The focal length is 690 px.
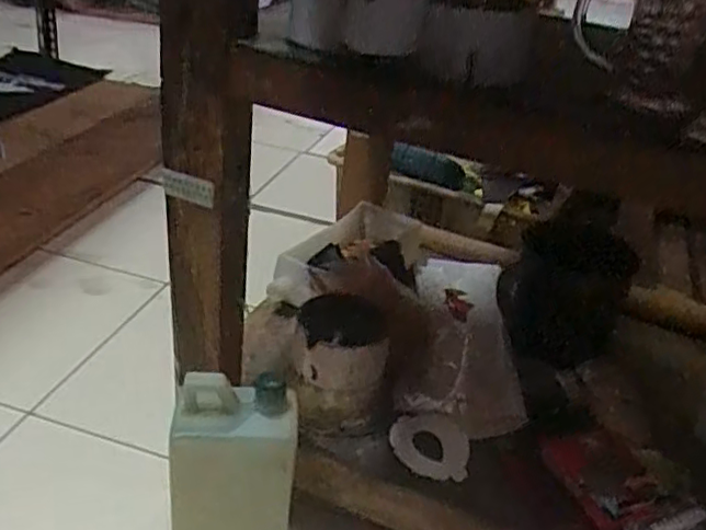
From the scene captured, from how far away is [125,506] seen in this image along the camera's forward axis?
67.9 cm

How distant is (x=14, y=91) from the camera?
60.37 inches

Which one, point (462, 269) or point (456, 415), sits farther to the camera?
point (462, 269)

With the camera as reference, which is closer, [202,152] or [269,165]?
[202,152]

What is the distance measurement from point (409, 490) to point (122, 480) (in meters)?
0.318

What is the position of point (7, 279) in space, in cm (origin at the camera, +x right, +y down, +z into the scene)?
(-48.0, 2.1, 95.2)

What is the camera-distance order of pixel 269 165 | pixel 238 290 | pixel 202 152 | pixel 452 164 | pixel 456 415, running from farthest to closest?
pixel 269 165, pixel 452 164, pixel 456 415, pixel 238 290, pixel 202 152

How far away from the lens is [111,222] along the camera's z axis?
1101mm

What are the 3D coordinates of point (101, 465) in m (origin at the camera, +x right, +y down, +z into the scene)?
(-0.264, 0.211, 0.720)

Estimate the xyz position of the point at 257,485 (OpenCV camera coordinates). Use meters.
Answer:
(-0.075, 0.174, 0.540)

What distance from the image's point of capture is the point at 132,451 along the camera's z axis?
73.9 cm

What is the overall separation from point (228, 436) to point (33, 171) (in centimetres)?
84.0

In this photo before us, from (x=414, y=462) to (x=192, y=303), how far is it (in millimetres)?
227

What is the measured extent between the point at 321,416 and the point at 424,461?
94 mm

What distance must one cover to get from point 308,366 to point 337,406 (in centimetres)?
4.6

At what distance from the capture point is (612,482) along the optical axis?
56.0cm

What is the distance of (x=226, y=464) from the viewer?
1.723 ft

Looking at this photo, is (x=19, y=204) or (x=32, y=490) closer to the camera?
(x=32, y=490)

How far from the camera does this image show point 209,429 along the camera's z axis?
0.508 m

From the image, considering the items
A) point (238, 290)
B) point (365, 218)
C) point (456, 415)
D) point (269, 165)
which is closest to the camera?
point (238, 290)

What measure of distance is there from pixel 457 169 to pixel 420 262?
0.826 ft

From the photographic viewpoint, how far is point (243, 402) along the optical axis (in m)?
0.526

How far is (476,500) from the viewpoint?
56.0 cm
